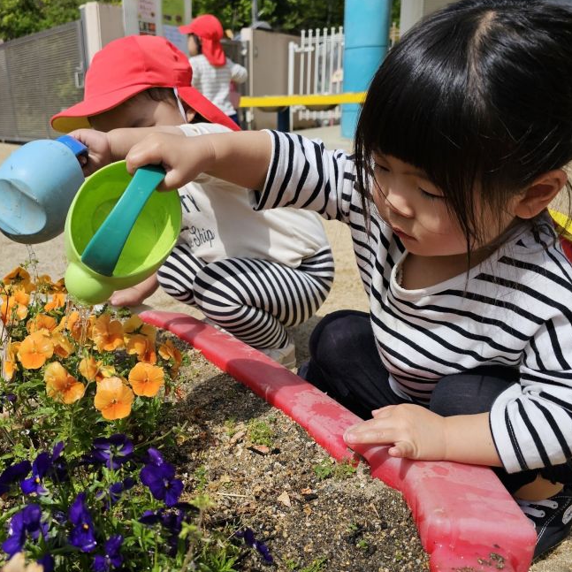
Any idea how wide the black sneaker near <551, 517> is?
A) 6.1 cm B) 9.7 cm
A)
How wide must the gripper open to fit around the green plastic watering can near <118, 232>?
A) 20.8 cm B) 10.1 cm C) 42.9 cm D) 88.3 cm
B)
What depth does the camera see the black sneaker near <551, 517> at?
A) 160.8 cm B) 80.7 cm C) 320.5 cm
B)
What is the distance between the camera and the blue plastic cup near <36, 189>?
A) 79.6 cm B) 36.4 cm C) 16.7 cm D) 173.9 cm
A)
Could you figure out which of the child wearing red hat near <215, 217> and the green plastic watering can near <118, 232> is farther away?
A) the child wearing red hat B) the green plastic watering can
A)
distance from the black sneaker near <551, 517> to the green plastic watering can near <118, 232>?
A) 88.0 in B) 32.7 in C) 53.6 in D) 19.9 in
D)
